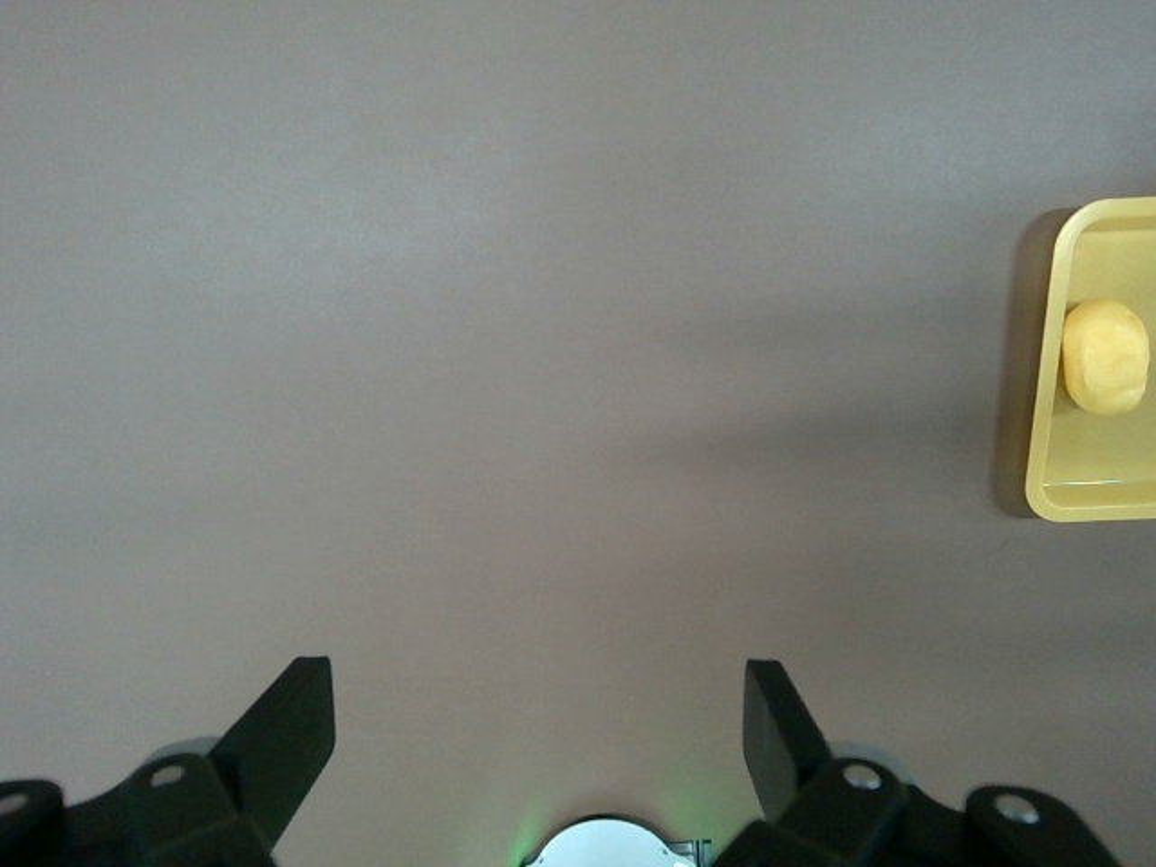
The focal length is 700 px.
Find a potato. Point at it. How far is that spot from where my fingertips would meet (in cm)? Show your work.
Where the fingertips would meet: at (539, 705), depth ~ 16.4 cm
Potato: at (1106, 354), depth ~ 53.9 cm
Forward = object depth - fingertip depth = 53.9 - 16.4 = 37.5 cm
Right of the fingertips ~ 41.7 cm
Down from the fingertips ~ -12.9 cm
Distance = sqrt(forward**2 + right**2 + down**2) = sqrt(37.5**2 + 41.7**2 + (-12.9)**2) = 57.5 cm
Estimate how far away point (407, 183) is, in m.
0.547
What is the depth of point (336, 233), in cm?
55.6
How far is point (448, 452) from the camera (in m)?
0.599
